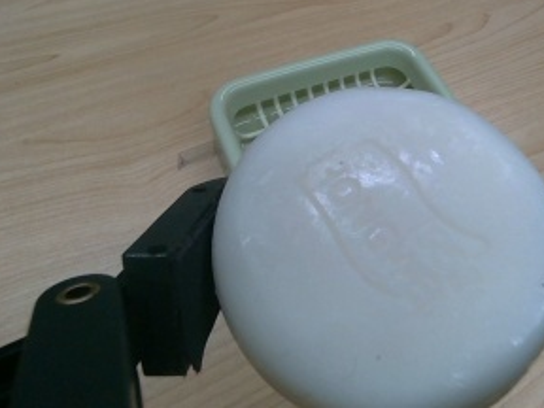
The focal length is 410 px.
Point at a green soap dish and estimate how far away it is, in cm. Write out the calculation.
Position in the image: (331, 78)
Opposite edges: (213, 131), (428, 60)
Size in pixels = sqrt((428 - 213)^2 + (131 - 60)^2) = 226 px
Physical size: about 12.2 cm
Distance from the camera = focal length * physical size / size in pixels = 410 * 12.2 / 226 = 22.1 cm
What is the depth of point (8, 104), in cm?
22.3
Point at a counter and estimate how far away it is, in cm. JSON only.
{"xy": [76, 68], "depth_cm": 24.0}
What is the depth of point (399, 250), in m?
0.07
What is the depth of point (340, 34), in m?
0.28
